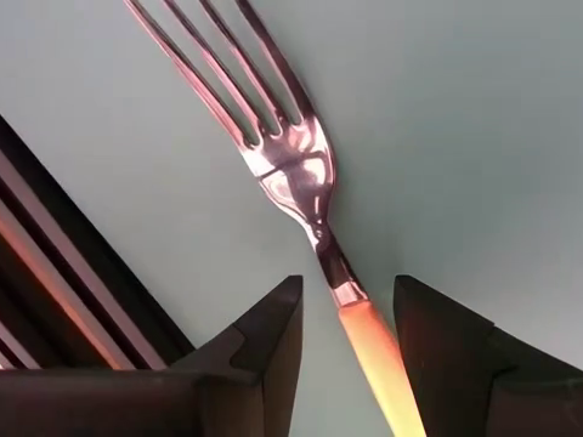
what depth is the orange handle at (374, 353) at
11.7 cm
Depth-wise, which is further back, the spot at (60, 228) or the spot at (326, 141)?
the spot at (60, 228)
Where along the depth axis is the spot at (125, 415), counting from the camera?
3.7 cm
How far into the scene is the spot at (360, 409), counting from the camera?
13.6 cm
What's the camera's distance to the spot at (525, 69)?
8.5 cm
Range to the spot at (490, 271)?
10.5 cm
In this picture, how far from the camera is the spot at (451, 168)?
9.8 cm
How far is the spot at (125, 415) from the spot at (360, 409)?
11.8 cm
